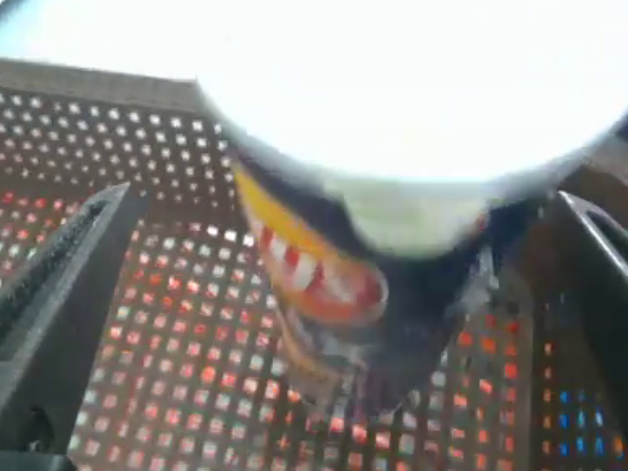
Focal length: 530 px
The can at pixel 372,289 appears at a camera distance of 0.096 m.
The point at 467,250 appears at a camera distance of 0.089 m.
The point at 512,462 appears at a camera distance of 0.244 m.
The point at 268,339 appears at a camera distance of 0.275 m.
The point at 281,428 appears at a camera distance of 0.253 m.
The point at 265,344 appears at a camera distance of 0.274 m.
